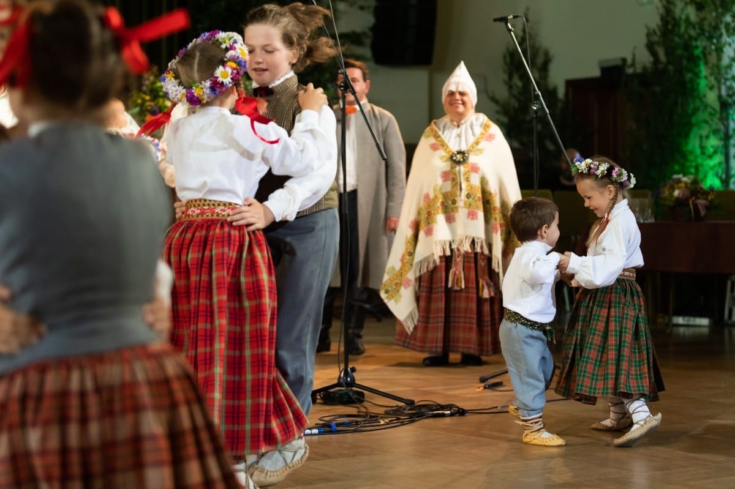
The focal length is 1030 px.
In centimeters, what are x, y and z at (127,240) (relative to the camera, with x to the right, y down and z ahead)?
(-36, -1, 154)

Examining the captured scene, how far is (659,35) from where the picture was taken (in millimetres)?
10336

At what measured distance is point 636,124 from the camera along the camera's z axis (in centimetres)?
1059

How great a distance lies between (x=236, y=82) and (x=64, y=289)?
1374 millimetres

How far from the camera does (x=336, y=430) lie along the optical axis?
3975 mm

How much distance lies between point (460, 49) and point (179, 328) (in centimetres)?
1018

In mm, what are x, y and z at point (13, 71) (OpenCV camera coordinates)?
(-521, -254, 1510)

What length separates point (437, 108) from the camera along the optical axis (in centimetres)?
1201

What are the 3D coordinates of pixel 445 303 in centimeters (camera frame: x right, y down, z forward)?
(44, 34, 582)

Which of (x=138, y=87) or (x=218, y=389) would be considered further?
(x=138, y=87)

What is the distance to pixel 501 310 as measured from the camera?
19.1 feet

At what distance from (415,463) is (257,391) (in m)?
0.89

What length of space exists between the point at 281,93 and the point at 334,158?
30cm

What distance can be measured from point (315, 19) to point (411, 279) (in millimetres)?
2757

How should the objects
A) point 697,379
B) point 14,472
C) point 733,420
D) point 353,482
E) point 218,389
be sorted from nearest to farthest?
point 14,472, point 218,389, point 353,482, point 733,420, point 697,379

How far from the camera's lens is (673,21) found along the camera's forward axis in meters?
10.2

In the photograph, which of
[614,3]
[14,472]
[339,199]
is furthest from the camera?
[614,3]

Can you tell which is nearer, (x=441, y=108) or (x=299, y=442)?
(x=299, y=442)

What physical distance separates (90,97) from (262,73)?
1.65m

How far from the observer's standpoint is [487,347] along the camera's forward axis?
5754 mm

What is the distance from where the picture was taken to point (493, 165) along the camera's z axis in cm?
569

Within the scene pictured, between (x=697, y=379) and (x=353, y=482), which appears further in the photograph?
(x=697, y=379)

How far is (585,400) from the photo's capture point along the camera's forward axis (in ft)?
12.9
